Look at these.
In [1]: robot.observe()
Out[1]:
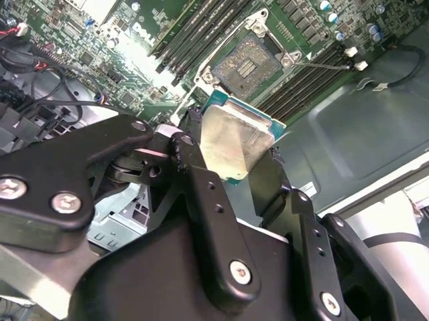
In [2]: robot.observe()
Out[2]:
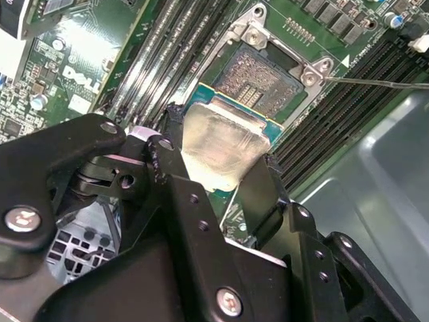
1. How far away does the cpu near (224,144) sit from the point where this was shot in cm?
about 14.8 centimetres
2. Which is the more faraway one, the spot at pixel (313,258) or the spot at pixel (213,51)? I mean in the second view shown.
the spot at pixel (213,51)
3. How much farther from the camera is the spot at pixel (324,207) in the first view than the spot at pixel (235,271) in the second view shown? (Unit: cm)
14.2 centimetres
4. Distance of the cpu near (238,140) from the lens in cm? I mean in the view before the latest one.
about 14.6 centimetres
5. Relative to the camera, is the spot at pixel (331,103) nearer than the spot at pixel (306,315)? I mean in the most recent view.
no
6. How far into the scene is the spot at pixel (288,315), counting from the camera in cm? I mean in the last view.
about 7.6 centimetres
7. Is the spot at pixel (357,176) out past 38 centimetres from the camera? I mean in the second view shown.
no
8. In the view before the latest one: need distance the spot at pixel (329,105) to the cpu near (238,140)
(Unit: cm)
about 20.5 centimetres
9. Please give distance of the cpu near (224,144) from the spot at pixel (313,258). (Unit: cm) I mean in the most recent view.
about 7.0 centimetres
